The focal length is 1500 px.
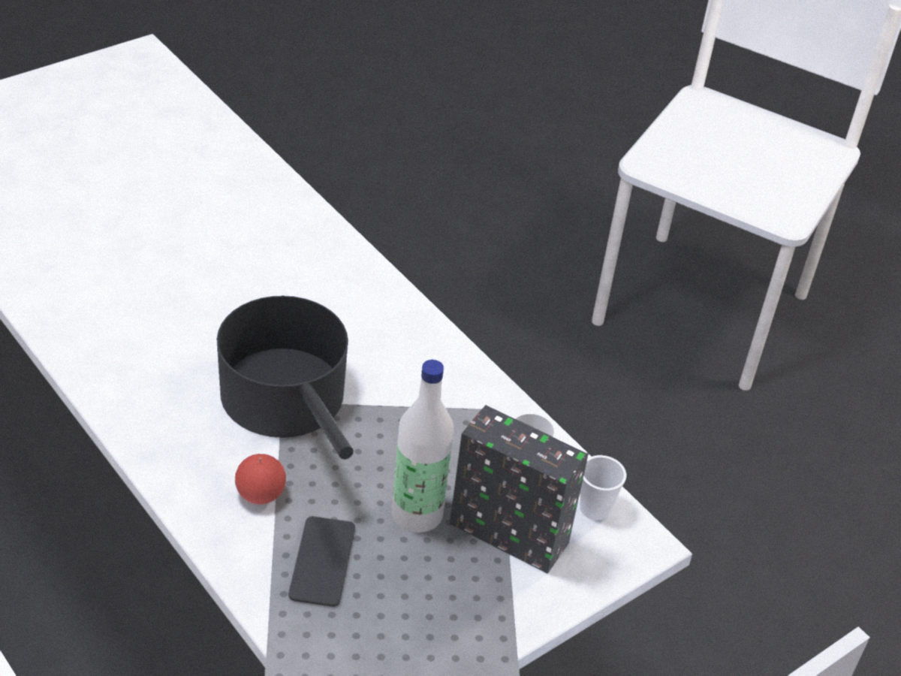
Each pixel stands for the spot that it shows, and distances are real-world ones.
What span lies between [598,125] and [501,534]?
88.09 inches

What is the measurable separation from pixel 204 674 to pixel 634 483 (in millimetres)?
1005

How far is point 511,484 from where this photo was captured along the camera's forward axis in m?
2.07

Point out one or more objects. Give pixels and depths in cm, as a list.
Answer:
- bottle (423,455): 207.1 cm
- pot (284,357): 241.7 cm

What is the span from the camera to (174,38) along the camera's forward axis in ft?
14.16

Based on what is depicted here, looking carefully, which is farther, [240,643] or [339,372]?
[240,643]

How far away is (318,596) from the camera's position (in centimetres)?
207.7

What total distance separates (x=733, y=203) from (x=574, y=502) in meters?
1.30

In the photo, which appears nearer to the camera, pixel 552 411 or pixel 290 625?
pixel 290 625

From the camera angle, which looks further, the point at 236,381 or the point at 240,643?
the point at 240,643

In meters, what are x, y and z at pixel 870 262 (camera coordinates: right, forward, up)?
(1.074, 3.845, 0.193)

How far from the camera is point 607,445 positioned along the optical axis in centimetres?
330.5

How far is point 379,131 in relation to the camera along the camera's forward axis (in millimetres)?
4076

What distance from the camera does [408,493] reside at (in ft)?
6.99

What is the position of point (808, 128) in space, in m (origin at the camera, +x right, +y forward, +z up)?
(0.819, 3.445, 0.479)

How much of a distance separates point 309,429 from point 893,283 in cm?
201.8

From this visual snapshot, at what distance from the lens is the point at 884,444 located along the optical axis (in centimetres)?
337.9

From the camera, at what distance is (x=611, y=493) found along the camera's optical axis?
2179 mm
